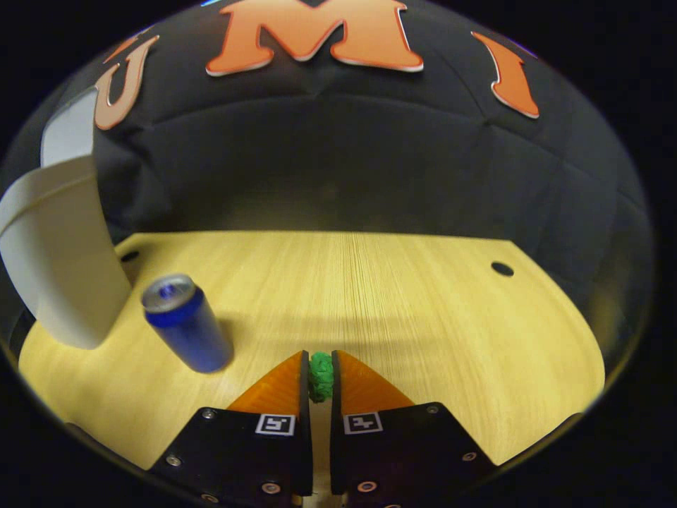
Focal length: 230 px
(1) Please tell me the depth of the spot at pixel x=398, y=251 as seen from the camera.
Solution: 45.8 centimetres
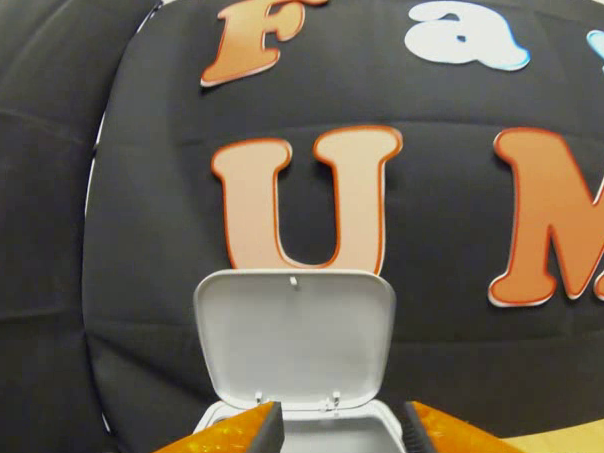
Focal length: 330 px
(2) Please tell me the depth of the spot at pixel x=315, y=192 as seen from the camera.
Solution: 53.8 centimetres
